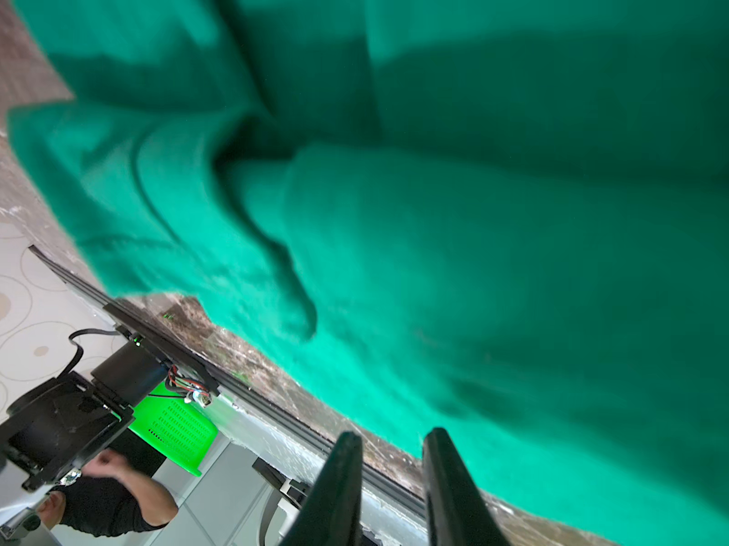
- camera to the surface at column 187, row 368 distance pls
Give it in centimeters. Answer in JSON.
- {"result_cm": 38.6}
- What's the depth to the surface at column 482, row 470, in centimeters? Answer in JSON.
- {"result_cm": 11.1}
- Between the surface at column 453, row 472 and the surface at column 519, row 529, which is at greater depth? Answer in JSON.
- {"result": "surface at column 519, row 529"}
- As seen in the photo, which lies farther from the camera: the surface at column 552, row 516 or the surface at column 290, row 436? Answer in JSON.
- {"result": "surface at column 290, row 436"}
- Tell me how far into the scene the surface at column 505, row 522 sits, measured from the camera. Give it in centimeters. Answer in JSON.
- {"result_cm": 18.1}
